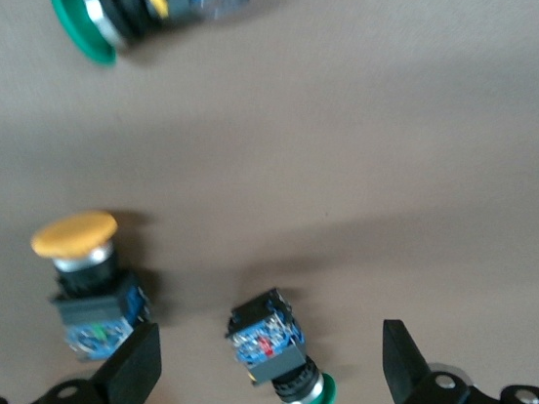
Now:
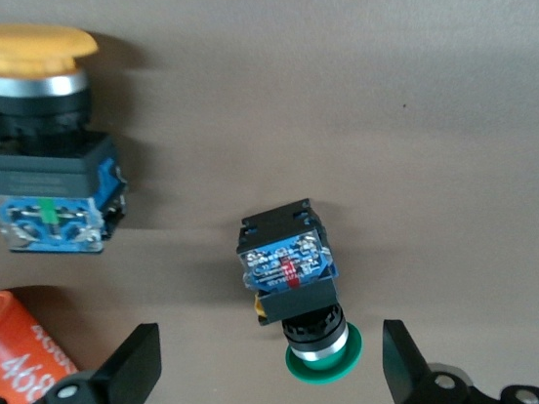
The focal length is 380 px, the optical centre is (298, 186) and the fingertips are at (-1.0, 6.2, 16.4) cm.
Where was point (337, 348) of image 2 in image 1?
[316, 394]
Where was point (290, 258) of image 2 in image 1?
[262, 336]
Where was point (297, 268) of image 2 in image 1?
[269, 343]
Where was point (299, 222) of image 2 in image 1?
[265, 309]
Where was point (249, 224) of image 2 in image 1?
[235, 314]
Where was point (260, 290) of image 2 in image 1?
[248, 362]
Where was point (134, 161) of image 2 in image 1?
[150, 283]
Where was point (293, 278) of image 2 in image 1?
[268, 350]
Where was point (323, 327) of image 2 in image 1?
[299, 383]
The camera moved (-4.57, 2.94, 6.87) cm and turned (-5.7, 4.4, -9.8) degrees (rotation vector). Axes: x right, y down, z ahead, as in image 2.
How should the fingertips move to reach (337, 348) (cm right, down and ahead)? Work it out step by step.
Match in image 1: (316, 394)
Lens distortion: small
Corrected for the turn = (316, 394) rotated by (5.7, -4.4, 9.8) degrees = (256, 345)
Disparity in x = 256 - 337 = -81 px
Pixels from centre = 256 - 298 = -42 px
Depth = (focal length * move right - pixels from centre * move ahead) / disparity = (380 * (-4.57) - (-42) * 6.87) / (-81) = (-1736.6 - (-288.54)) / (-81) = -1448.06 / (-81) = 17.9 cm
Right of the camera = (x - centre x) * depth / focal length = (337 - 298) * 17.9 / 380 = 1.8 cm
Down from the camera = (y - centre y) * depth / focal length = (348 - 186) * 17.9 / 380 = 7.6 cm
Offset = (right, down, depth) - fingertips = (1.8, 7.6, 17.9) - (-1.0, 6.2, 16.4) = (2.8, 1.4, 1.5) cm
If I closed now, would that point be between the fingertips? maybe
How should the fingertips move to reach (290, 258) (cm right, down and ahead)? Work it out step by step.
Match in image 1: (262, 336)
Lens distortion: small
Corrected for the turn = (262, 336) rotated by (5.7, -4.4, 9.8) degrees = (213, 285)
Disparity in x = 213 - 290 = -77 px
Pixels from centre = 213 - 298 = -85 px
Depth = (focal length * move right - pixels from centre * move ahead) / disparity = (380 * (-4.57) - (-85) * 6.87) / (-77) = (-1736.6 - (-583.95)) / (-77) = -1152.65 / (-77) = 15.0 cm
Right of the camera = (x - centre x) * depth / focal length = (290 - 298) * 15.0 / 380 = -0.3 cm
Down from the camera = (y - centre y) * depth / focal length = (258 - 186) * 15.0 / 380 = 2.8 cm
Offset = (right, down, depth) - fingertips = (-0.3, 2.8, 15.0) - (-1.0, 6.2, 16.4) = (0.7, -3.4, -1.4) cm
If I closed now, would that point be between the fingertips? no
